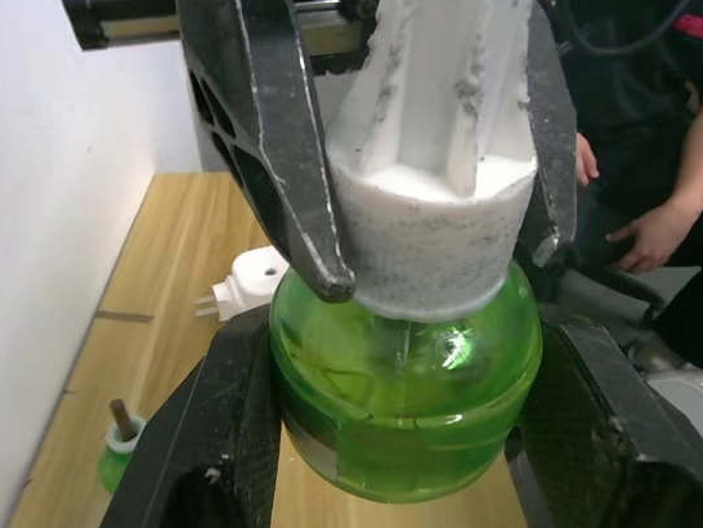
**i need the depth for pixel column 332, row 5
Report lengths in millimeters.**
93 millimeters

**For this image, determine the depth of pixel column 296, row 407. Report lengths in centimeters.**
7.1 centimeters

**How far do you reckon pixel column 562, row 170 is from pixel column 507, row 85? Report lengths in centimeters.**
2.1 centimeters

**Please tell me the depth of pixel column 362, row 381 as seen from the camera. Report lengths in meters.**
0.065 meters

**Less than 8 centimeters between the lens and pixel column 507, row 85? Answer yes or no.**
yes

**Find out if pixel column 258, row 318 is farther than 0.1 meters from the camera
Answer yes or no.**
no

